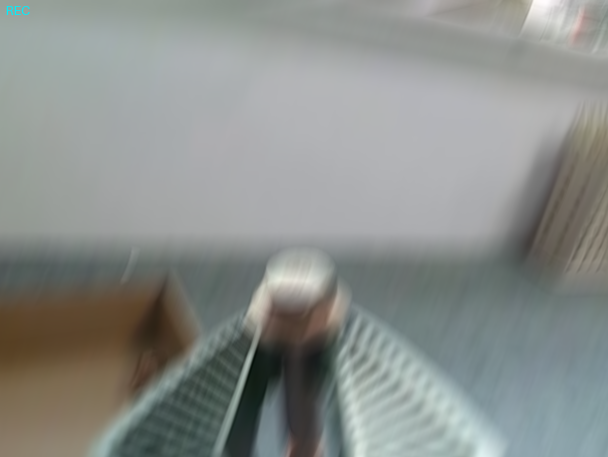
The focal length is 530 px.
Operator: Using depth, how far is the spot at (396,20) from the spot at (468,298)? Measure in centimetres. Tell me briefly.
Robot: Close to 29.8 cm.
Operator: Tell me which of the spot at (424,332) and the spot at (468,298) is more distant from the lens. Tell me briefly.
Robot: Probably the spot at (468,298).
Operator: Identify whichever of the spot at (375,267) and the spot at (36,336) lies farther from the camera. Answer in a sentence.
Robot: I think the spot at (375,267).
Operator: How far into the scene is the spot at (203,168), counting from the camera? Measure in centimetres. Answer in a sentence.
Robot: The spot at (203,168) sits about 49.9 cm away.
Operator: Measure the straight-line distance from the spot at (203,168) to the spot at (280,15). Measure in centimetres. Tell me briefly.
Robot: About 15.2 cm.
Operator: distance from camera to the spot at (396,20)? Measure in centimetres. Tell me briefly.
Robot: Estimated at 48.9 cm.
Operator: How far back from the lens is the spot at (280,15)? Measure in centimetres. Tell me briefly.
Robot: 46.4 cm, roughly.
